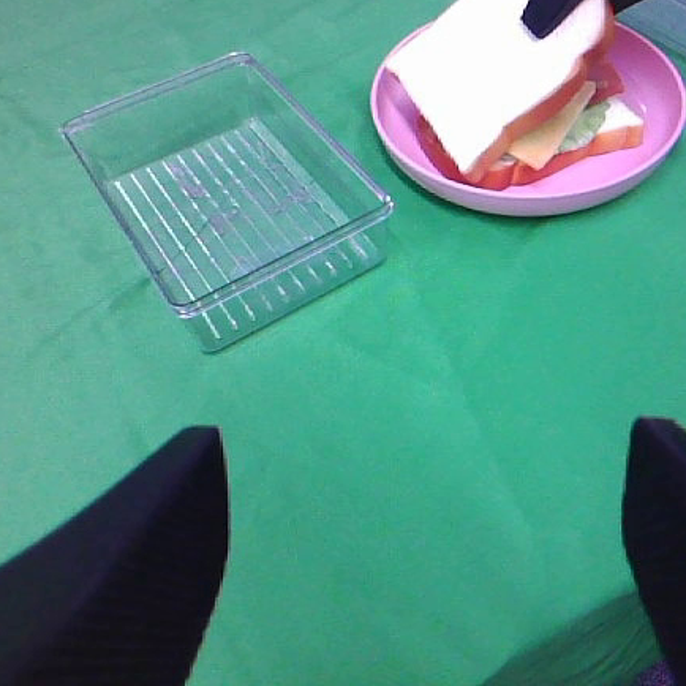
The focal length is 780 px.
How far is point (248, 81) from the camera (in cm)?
54.2
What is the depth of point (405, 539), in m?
0.362
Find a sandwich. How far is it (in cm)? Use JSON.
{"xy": [514, 105], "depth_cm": 46.5}
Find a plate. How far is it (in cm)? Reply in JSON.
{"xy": [591, 180], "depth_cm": 50.2}
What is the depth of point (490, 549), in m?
0.358
